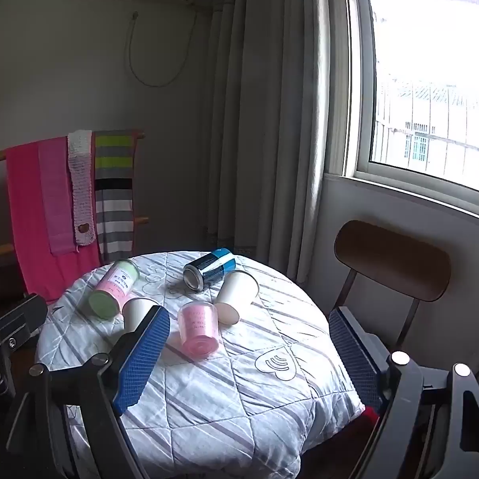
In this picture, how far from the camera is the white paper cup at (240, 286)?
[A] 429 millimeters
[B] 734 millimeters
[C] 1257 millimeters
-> [A] 429 millimeters
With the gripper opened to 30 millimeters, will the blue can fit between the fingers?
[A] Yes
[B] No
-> [B] No
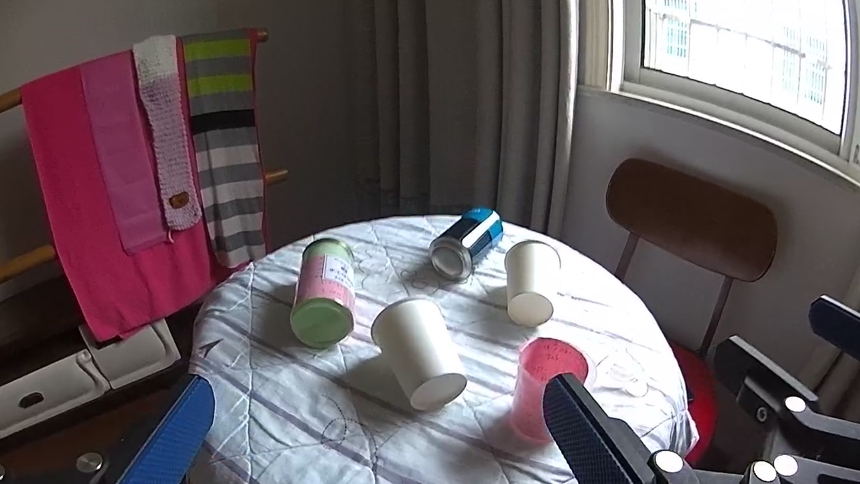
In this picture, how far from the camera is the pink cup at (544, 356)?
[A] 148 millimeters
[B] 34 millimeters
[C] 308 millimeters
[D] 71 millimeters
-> [C] 308 millimeters
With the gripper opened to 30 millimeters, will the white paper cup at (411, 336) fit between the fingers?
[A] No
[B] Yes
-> [A] No
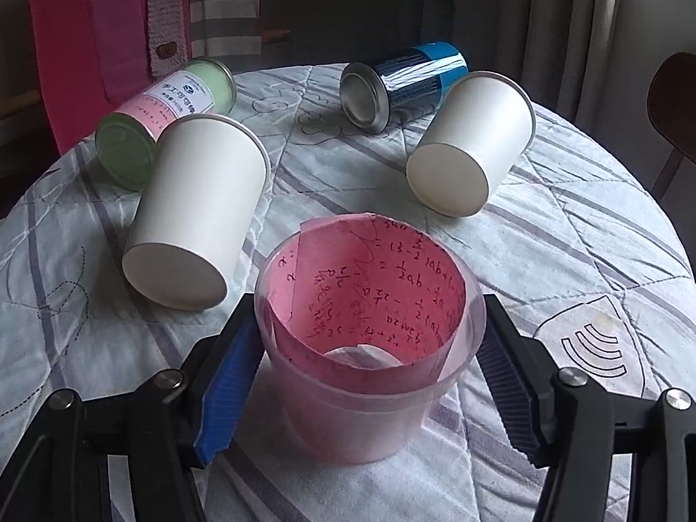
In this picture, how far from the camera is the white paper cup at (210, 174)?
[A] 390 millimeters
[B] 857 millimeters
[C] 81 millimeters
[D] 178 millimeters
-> [D] 178 millimeters
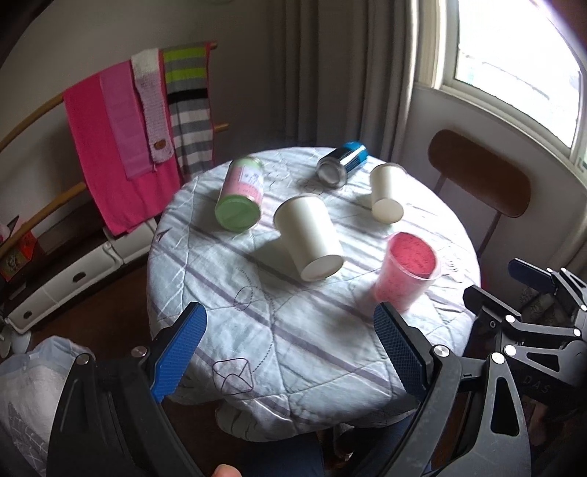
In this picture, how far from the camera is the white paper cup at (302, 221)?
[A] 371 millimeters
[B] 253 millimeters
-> [B] 253 millimeters
